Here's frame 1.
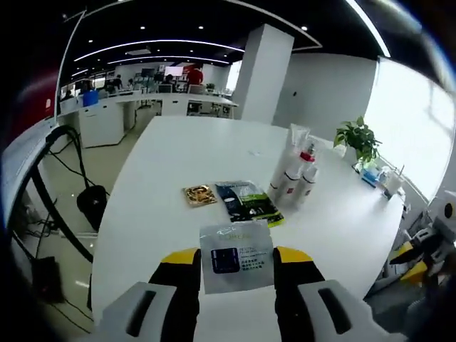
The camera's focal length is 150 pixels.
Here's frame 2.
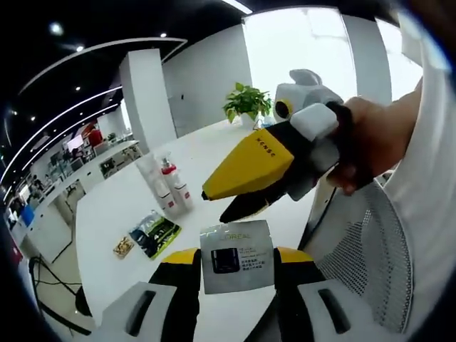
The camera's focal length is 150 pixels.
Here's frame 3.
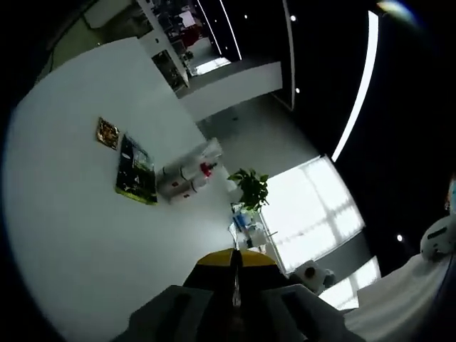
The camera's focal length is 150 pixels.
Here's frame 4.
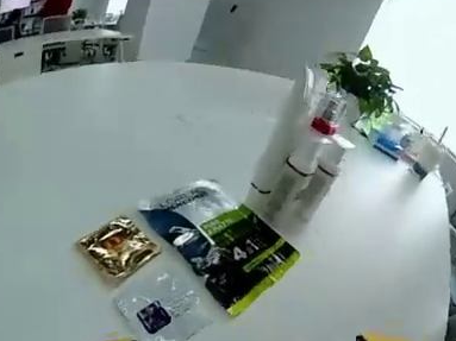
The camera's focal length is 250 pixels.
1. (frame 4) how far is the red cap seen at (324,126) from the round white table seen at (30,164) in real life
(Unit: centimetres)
36.8
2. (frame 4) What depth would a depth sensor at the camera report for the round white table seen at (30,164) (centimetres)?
26.1
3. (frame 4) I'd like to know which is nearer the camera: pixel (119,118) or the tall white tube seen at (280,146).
tall white tube seen at (280,146)
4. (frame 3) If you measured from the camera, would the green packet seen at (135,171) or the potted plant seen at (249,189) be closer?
green packet
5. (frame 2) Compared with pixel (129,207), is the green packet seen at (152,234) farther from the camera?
No.
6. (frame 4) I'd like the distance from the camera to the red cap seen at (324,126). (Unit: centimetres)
26.4
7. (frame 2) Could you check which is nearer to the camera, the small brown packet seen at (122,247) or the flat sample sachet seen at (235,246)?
flat sample sachet
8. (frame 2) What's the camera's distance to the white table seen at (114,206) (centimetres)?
46.0
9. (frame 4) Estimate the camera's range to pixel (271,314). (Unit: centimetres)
18.6
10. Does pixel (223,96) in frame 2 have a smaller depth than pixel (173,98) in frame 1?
No.
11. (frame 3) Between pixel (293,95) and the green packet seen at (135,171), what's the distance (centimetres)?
322.7
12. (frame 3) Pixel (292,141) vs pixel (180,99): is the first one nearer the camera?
No.
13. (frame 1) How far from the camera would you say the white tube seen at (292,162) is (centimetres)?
29.7
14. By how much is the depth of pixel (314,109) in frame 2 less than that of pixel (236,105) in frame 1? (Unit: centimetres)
207.6
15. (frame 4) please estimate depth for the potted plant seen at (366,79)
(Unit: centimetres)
92.1
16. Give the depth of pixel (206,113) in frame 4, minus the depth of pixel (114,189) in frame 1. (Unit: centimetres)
28.4
